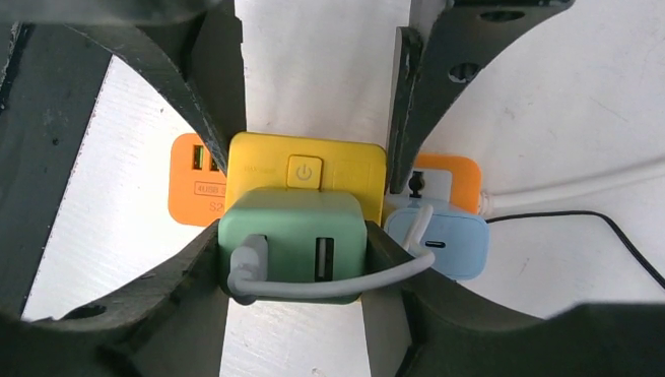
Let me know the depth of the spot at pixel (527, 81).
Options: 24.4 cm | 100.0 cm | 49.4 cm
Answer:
24.4 cm
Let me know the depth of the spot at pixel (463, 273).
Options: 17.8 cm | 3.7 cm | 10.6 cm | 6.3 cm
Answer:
17.8 cm
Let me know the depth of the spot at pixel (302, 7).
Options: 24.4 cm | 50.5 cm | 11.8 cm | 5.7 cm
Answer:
24.4 cm
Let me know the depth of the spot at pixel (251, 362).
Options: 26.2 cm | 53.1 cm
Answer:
26.2 cm
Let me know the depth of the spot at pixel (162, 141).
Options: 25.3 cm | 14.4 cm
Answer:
25.3 cm
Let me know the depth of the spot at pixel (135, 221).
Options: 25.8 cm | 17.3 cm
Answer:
25.8 cm
